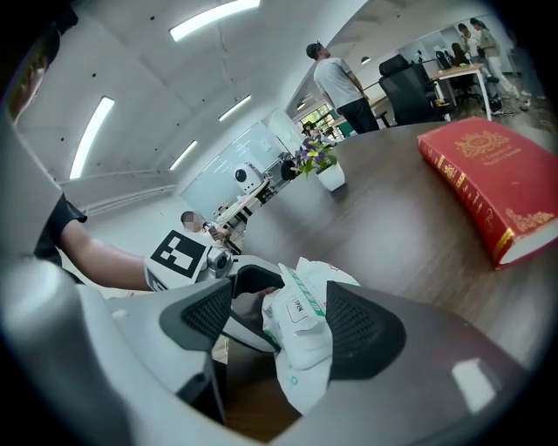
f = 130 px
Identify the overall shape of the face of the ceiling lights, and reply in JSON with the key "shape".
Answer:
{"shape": "long thin rectangle"}
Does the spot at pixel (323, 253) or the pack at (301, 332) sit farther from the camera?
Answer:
the spot at pixel (323, 253)
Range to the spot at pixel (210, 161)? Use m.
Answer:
About 4.65 metres from the camera.
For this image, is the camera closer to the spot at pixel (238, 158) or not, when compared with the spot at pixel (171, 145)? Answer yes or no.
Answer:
no
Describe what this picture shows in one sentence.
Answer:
A gripper holds a soft white packet with green markings over a dark table with a thick red book and a small potted plant, in a bright office with people in the background.
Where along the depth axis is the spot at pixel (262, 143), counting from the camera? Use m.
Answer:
The depth is 4.79 metres.
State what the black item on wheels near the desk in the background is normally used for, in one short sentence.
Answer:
It is normally used for sitting on.
